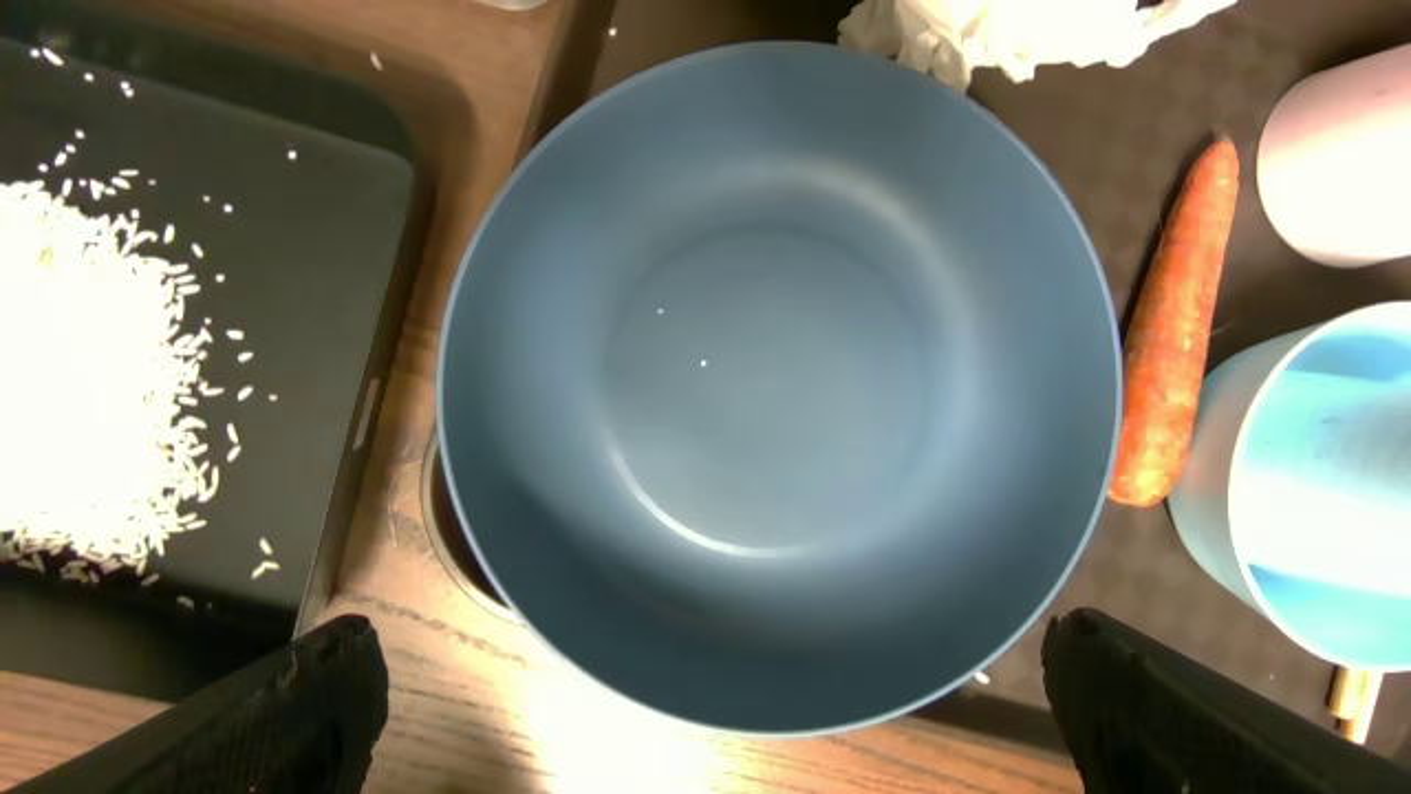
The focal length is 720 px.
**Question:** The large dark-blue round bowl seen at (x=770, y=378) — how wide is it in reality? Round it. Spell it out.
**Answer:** twenty centimetres

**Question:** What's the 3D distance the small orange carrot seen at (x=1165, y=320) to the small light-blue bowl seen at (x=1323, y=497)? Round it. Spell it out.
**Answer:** seven centimetres

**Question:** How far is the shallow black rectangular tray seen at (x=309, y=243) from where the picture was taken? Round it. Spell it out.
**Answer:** twenty-four centimetres

